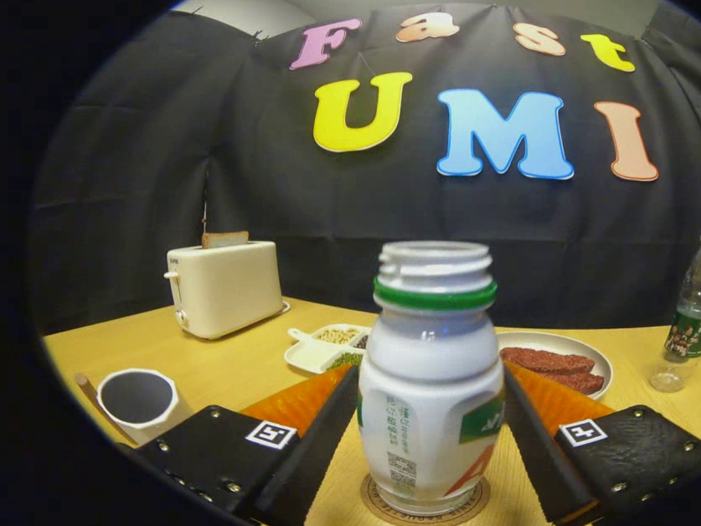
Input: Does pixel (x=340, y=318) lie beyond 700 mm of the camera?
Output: no
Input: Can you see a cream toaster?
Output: yes
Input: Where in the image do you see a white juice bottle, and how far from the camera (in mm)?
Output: (x=431, y=384), 82 mm
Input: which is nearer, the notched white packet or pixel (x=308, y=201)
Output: no notched white packet visible
